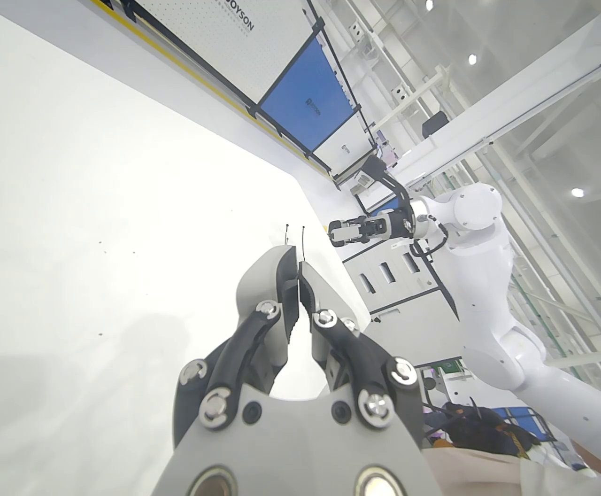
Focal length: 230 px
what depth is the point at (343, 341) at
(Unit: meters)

Maybe 0.082 m.

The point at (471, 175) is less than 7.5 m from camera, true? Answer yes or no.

Yes.

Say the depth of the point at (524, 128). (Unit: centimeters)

Close to 284.4 cm.

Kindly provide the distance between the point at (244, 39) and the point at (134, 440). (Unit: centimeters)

Around 241.5 cm, point to point.

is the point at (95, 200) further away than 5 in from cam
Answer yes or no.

Yes.

